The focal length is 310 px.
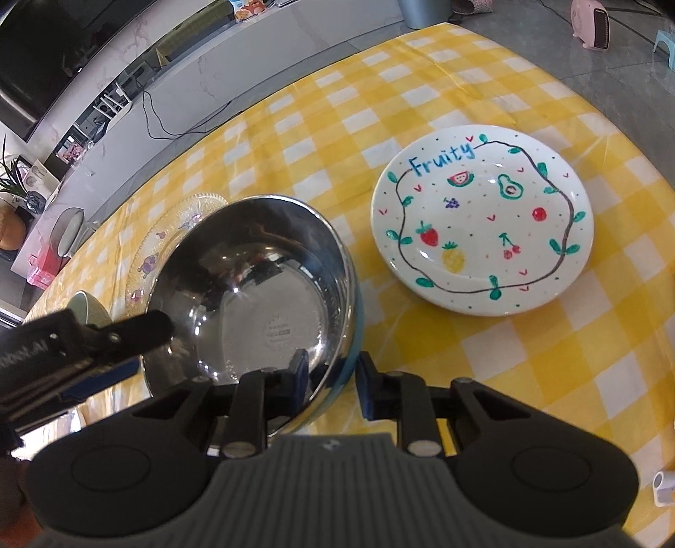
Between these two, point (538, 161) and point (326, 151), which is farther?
point (326, 151)

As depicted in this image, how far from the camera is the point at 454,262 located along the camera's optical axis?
177 millimetres

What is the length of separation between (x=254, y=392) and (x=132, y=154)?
179.2 cm

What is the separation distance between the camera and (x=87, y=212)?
149.9cm

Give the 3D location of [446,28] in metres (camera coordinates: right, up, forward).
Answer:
(0.151, 0.337, 0.295)

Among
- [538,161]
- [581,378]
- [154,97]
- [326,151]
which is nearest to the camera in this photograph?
[581,378]

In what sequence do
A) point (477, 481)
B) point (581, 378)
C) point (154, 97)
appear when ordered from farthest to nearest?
point (154, 97), point (581, 378), point (477, 481)

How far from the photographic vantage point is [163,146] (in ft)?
4.535

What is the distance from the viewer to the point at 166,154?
135.9 cm

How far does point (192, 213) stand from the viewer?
0.297m

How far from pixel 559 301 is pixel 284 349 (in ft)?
0.514

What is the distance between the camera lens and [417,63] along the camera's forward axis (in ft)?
0.908

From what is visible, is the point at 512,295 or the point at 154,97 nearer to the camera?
the point at 512,295

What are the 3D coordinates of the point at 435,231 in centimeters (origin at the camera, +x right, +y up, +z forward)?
(6.4, 3.3, 18.9)

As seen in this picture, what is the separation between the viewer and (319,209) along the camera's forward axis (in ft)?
0.775

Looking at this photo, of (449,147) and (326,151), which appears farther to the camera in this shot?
(326,151)

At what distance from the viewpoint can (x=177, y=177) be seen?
0.357m

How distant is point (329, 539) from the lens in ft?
0.113

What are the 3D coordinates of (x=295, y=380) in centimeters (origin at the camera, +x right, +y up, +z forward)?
(-1.2, -3.1, 9.8)

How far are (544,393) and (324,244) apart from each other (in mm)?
138

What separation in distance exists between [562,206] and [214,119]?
1528 mm

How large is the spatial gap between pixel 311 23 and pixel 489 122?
54.52 inches

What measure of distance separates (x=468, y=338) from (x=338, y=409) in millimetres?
83
